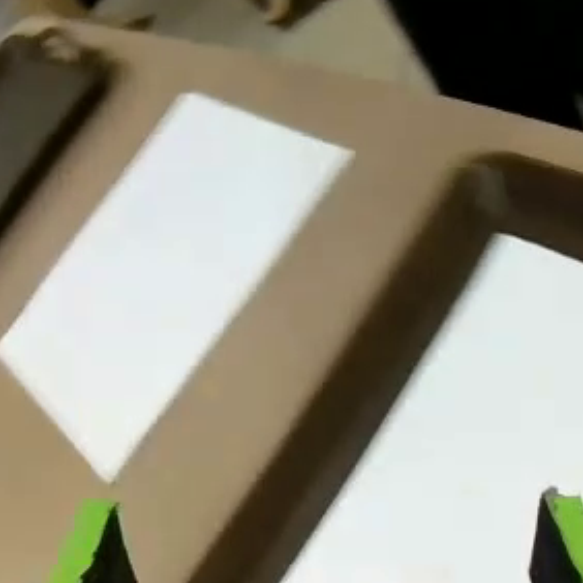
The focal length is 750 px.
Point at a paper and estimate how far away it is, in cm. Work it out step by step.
Position in the image: (224, 182)
Edge pixels: (52, 416), (269, 122)
Size in pixels = sqrt((269 - 52)**2 + (416 - 122)**2) = 365 px
Actual size ~ 29.4 cm
Depth = focal length * actual size / size in pixels = 750 * 29.4 / 365 = 60.4 cm
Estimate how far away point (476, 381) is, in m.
0.405
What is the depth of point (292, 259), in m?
0.517
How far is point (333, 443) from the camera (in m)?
0.426
